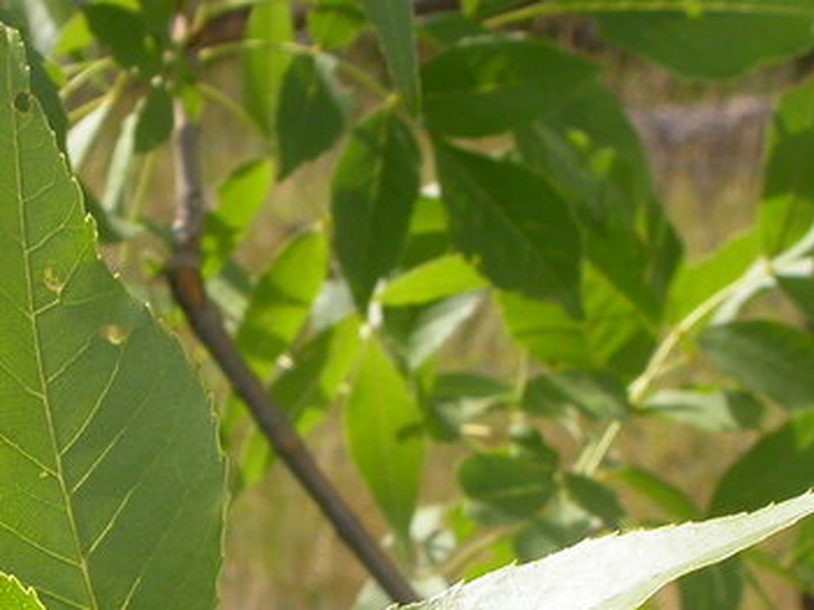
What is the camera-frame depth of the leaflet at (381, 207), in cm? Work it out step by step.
Edge pixels: (395, 108), (349, 290)
True size parallel to the image plane ≈ 4.8 cm
Size in the image = √((395 − 349)² + (290 − 108)²) = 188 px
Focal length ≈ 4180 px
Distance from the camera = focal length × true size ÷ size in the image = 4180 × 4.8 ÷ 188 = 106.7 cm
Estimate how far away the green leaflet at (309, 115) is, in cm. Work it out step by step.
Edge pixels: (298, 54), (297, 169)
True size parallel to the image plane ≈ 2.9 cm
Size in the image = √((298 − 297)² + (169 − 54)²) = 115 px
Distance from the camera = focal length × true size ÷ size in the image = 4180 × 2.9 ÷ 115 = 105.4 cm
